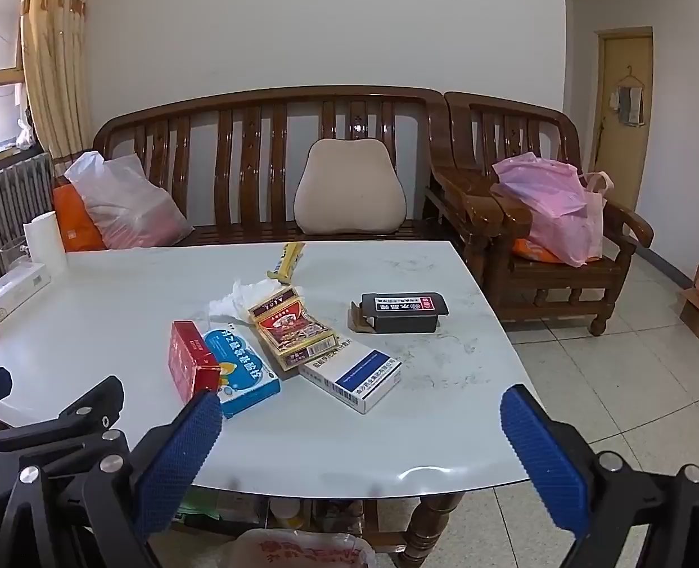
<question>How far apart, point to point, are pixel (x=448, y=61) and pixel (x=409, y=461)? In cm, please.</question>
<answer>Somewhere around 158.4 centimeters.</answer>
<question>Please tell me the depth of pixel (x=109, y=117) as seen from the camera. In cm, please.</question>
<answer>Somewhere near 129.3 centimeters.</answer>
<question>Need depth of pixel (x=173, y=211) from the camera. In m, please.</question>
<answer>Roughly 1.214 meters from the viewpoint.</answer>
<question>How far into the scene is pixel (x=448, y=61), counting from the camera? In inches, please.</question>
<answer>It's about 50.1 inches away.</answer>
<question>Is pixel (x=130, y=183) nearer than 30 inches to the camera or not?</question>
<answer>No</answer>
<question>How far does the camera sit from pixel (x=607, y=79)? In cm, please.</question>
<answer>Depth: 212.6 centimeters.</answer>
